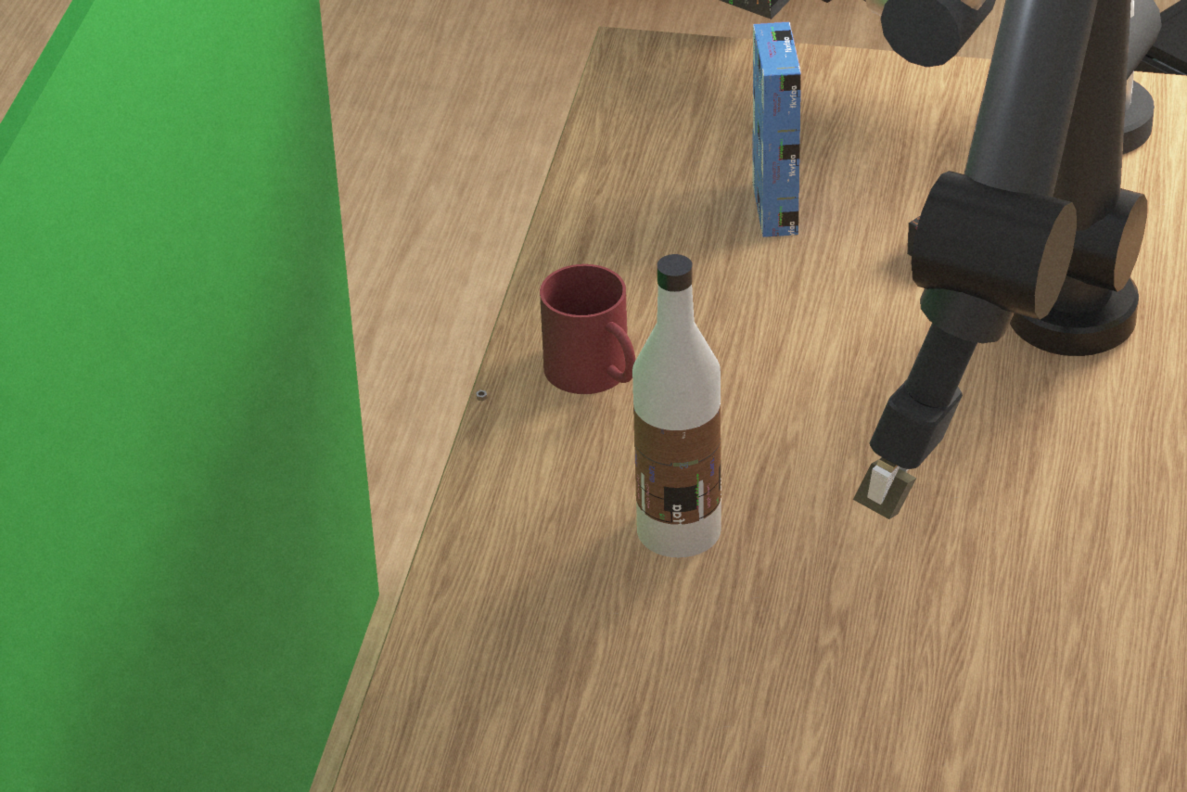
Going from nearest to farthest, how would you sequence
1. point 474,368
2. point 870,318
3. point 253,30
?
point 870,318 → point 253,30 → point 474,368

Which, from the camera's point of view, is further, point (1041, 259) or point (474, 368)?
point (474, 368)

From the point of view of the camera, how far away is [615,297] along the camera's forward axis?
9.869ft

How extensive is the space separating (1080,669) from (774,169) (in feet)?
2.19

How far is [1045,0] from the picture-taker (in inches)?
100.02

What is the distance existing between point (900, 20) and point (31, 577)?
106.2 centimetres

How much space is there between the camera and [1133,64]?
3.20 metres

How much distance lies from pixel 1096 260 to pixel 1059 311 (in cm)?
8.7

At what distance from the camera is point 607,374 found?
3.00 metres

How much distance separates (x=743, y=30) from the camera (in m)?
5.14

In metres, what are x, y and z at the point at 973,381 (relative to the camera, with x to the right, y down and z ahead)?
(0.360, -0.014, 3.000)

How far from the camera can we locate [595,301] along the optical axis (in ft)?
9.94

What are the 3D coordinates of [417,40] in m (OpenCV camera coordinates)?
(-0.286, -0.579, 5.142)

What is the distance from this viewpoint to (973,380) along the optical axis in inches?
118.16

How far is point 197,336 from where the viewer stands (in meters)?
3.22

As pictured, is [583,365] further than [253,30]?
No

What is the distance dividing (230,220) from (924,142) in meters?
0.73
